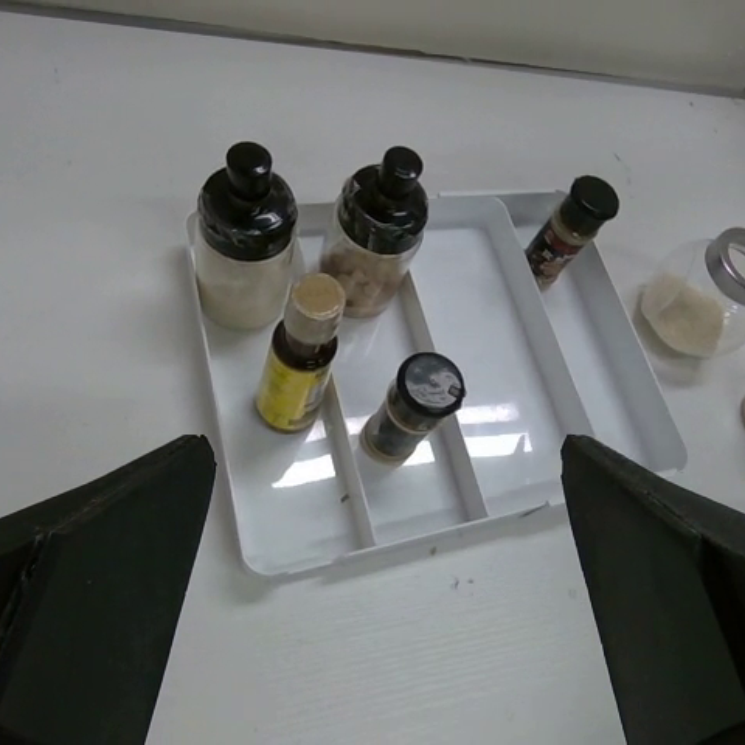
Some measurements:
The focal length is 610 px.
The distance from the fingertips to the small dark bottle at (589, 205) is 362 mm.
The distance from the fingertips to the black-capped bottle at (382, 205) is 262 mm.
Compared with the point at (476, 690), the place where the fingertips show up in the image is higher.
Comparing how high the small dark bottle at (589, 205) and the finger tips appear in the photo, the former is higher.
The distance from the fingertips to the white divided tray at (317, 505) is 271 mm.
